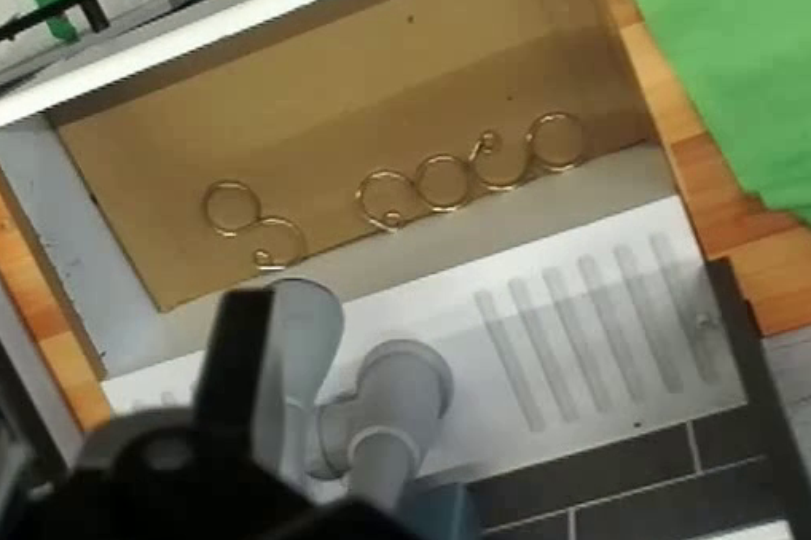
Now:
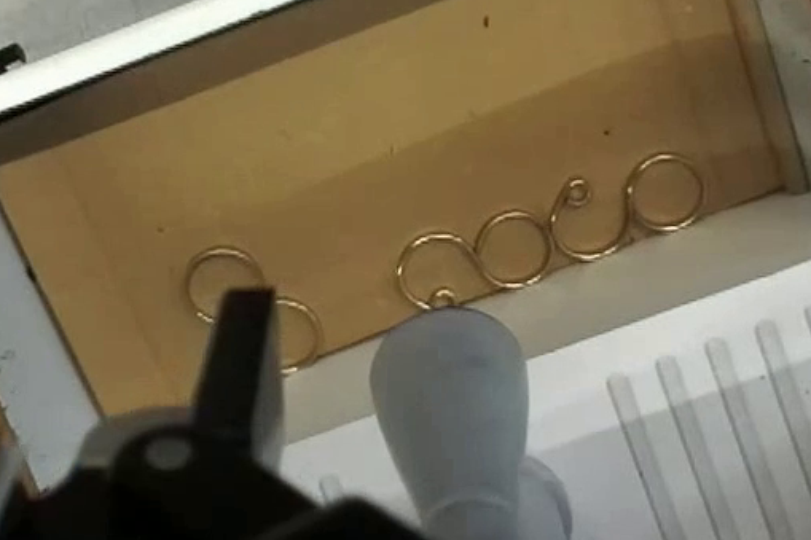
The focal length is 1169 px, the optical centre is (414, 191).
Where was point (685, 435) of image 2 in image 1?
[531, 331]
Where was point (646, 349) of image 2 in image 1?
[501, 273]
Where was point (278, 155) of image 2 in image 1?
[265, 113]
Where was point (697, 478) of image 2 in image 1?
[540, 360]
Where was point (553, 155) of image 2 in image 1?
[470, 113]
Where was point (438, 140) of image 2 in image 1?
[383, 103]
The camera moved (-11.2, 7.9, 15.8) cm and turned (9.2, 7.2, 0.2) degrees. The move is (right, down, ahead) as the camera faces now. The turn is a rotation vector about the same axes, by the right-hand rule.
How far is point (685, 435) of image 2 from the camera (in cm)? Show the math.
Match in image 1: (531, 331)
Lens distortion: small
Corrected for the turn = (531, 331) rotated by (-9.2, -7.2, -0.2) degrees = (386, 526)
Shift in x = 386 - 685 = -299 px
Pixels from centre = 386 - 414 = -28 px
Depth = (focal length * move right - pixels from centre * move ahead) / shift = (1169 * (-11.2) - (-28) * 15.8) / (-299) = (-13092.8 - (-442.4)) / (-299) = -12650.4 / (-299) = 42.3 cm
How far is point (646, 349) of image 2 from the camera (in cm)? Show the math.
Match in image 1: (501, 273)
Lens distortion: small
Corrected for the turn = (501, 273) rotated by (-9.2, -7.2, -0.2) degrees = (355, 465)
Shift in x = 355 - 646 = -291 px
Pixels from centre = 355 - 414 = -59 px
Depth = (focal length * move right - pixels from centre * move ahead) / shift = (1169 * (-11.2) - (-59) * 15.8) / (-291) = (-13092.8 - (-932.2)) / (-291) = -12160.6 / (-291) = 41.8 cm
